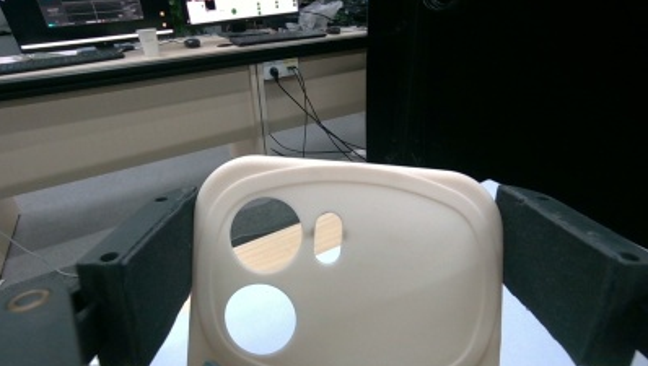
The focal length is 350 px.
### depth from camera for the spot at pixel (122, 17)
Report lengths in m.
Maybe 1.5 metres.

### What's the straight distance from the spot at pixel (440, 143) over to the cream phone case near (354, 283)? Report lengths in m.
Just about 1.4 metres.

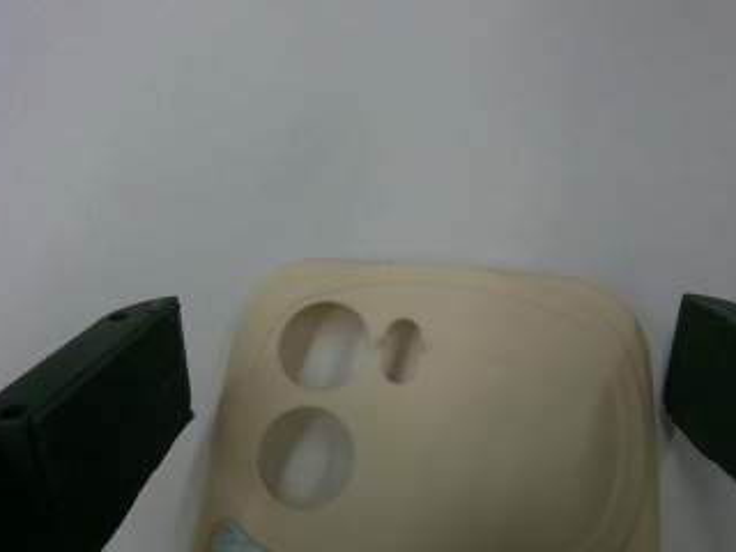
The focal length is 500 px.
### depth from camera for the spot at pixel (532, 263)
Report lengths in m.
Maybe 0.1 metres.

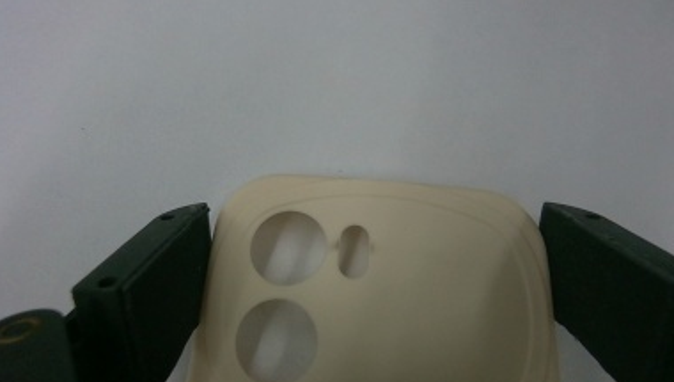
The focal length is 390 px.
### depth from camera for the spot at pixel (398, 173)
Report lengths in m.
Maybe 0.1 metres.

